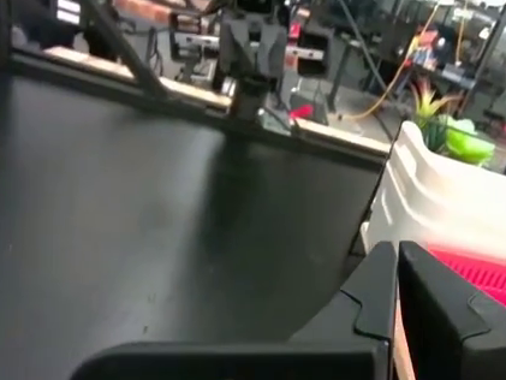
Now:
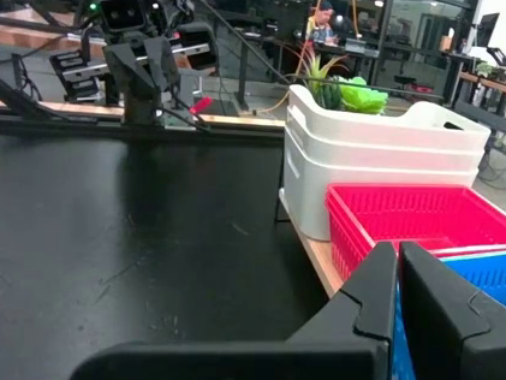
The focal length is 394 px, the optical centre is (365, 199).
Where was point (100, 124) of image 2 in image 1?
[207, 111]
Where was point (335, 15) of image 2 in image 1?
[439, 38]
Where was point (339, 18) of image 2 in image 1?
[441, 42]
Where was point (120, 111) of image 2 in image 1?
[227, 101]
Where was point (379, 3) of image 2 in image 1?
[484, 34]
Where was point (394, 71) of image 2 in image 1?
[484, 105]
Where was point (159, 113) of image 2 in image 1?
[261, 112]
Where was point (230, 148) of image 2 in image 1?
[317, 160]
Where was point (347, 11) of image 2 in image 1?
[452, 38]
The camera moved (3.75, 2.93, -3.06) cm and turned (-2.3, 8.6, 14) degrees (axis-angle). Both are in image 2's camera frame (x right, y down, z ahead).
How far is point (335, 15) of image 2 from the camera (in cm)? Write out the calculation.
Same point in image 1: (439, 38)
Lens distortion: small
With the camera's turn undone = (439, 38) rotated by (2.3, -8.6, -14) degrees = (337, 15)
Shift in x = 337 - 335 = 2 px, too small to triangulate
Depth by eye ~ 381.1 cm
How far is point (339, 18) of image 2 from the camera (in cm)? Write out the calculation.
Same point in image 1: (441, 42)
Lens distortion: small
With the camera's turn undone = (441, 42) rotated by (2.3, -8.6, -14) degrees = (340, 18)
Shift in x = 340 - 339 = 1 px, too small to triangulate
Depth by eye ~ 379.8 cm
